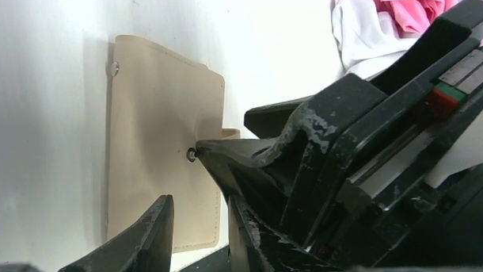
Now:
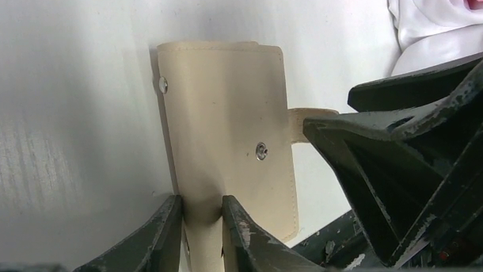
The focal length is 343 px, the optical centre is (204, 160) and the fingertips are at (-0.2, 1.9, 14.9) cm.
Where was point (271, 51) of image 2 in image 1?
[215, 77]
